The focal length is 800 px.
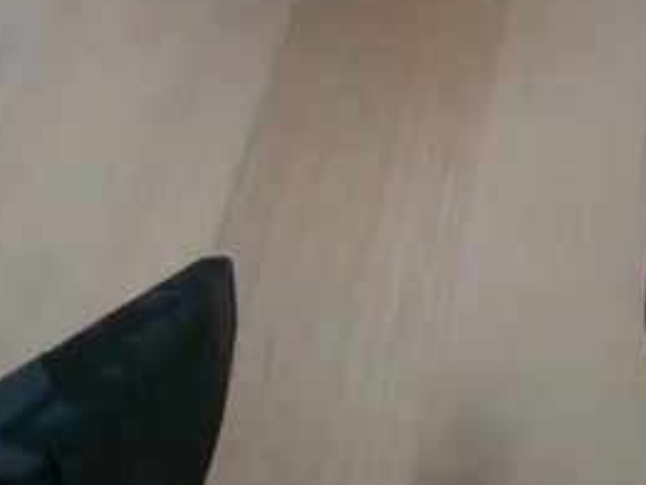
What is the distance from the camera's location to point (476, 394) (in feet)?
0.50

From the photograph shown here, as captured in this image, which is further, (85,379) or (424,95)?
(424,95)

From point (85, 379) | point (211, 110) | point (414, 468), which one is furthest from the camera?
point (211, 110)

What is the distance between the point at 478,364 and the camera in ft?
0.51

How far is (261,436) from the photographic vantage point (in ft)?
0.48

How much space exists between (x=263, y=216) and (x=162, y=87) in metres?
0.04

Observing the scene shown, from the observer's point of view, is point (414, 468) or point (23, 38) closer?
point (414, 468)

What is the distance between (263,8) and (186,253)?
0.06 m

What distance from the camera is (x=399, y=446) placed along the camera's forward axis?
14.7cm

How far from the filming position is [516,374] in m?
0.15

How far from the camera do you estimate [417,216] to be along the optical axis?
16.4cm

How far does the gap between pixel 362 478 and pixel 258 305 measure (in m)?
0.04

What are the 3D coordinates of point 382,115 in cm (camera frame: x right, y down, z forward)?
(1.3, -2.8, 17.1)

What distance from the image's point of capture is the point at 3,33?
0.17 meters

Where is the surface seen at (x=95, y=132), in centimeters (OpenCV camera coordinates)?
(-4.6, -2.3, 16.4)

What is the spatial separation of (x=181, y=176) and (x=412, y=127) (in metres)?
0.05

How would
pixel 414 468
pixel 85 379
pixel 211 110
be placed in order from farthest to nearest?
pixel 211 110
pixel 414 468
pixel 85 379

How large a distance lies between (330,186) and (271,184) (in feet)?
0.04

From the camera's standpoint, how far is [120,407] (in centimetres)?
7.1

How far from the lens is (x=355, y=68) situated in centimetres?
17.5

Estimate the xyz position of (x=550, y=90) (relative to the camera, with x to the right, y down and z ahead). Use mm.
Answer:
(51, -34, 177)

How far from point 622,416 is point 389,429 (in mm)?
45

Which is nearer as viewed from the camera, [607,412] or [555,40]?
[607,412]
